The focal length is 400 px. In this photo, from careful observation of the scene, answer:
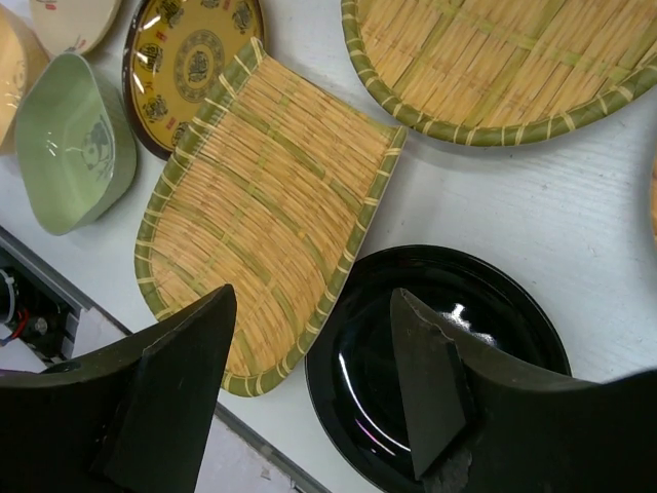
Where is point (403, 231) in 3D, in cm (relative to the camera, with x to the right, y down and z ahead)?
(4.5, -1.3, 24.3)

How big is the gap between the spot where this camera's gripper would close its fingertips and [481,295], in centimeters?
10.6

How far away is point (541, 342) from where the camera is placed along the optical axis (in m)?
0.195

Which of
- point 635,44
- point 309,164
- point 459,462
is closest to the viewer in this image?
point 459,462

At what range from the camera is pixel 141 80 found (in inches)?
13.35

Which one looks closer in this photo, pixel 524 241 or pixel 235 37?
pixel 524 241

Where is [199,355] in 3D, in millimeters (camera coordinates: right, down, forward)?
(-35, 28, 110)

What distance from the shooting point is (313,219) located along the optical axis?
0.256 m

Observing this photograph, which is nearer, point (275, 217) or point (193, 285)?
point (275, 217)

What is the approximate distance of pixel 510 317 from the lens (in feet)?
0.668

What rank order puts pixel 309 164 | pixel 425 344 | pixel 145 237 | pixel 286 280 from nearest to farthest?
pixel 425 344
pixel 309 164
pixel 286 280
pixel 145 237

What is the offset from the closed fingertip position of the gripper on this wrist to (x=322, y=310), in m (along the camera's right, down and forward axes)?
(0.003, 0.017, 0.085)

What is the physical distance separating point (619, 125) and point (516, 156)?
0.046 meters

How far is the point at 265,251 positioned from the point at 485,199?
14.9 cm

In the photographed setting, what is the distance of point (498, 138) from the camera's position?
192mm

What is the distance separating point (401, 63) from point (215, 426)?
0.300m

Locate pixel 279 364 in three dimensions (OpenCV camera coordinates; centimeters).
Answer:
(-3.1, 7.0, 25.4)

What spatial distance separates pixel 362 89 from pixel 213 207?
0.450ft

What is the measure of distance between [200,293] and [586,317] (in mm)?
253

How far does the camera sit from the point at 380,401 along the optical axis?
9.81 inches

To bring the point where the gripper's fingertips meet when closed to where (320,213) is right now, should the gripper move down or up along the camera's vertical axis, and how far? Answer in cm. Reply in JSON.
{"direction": "up", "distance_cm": 4.1}

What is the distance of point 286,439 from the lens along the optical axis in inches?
11.58

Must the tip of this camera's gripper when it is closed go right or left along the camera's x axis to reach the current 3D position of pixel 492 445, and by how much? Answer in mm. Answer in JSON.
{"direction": "right", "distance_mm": 31}

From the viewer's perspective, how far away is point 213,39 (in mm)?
305

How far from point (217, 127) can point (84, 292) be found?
0.841 ft

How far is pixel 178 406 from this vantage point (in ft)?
0.313
